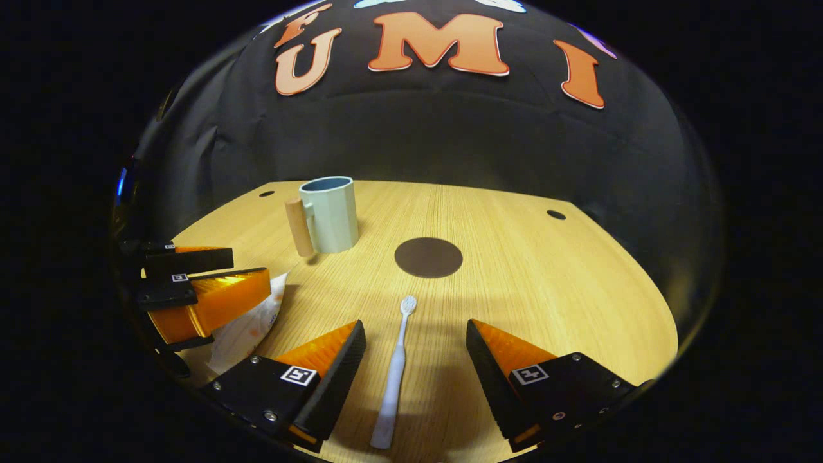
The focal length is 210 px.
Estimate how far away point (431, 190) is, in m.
0.510
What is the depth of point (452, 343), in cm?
15.4
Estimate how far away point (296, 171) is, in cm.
63.2
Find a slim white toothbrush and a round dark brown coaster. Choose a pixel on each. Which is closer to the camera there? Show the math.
Slim white toothbrush: at (395, 372), depth ~ 12.3 cm
Round dark brown coaster: at (428, 256), depth ~ 26.1 cm
Depths: 12.3 < 26.1
Closer: slim white toothbrush
